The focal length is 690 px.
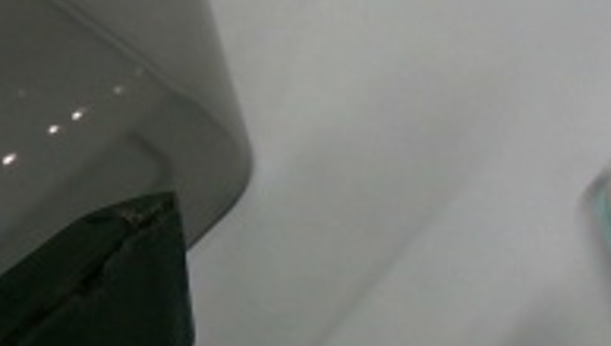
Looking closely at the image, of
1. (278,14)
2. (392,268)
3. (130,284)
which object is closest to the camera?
(130,284)

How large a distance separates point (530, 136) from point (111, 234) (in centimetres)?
13.2

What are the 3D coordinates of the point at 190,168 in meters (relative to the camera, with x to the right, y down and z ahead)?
(-0.027, -0.001, 0.177)

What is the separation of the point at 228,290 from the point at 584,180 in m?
0.10

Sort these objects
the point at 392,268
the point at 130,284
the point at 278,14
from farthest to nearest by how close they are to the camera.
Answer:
the point at 278,14 → the point at 392,268 → the point at 130,284

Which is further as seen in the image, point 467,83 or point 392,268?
point 467,83

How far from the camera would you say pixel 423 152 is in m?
0.18

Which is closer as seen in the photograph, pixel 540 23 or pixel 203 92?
pixel 203 92

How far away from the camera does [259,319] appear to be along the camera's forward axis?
16.6cm

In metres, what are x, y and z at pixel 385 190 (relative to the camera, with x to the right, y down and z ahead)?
(0.022, 0.005, 0.181)

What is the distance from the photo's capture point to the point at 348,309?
16.5 cm

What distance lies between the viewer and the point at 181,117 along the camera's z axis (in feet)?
0.59

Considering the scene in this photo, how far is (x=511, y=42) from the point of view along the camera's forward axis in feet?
0.66

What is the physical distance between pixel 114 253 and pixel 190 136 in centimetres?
10.1

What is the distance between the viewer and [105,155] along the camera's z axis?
0.18 m

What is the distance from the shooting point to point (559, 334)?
0.507 feet

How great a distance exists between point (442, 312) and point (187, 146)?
7.5 cm

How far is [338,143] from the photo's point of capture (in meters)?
0.19

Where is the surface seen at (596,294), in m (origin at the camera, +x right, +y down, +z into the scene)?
(0.072, 0.030, 0.158)

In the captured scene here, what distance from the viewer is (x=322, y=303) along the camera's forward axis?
16.6cm

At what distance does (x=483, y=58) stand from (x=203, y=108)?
8.2cm

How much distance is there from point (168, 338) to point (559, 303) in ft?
0.35

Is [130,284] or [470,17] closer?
[130,284]
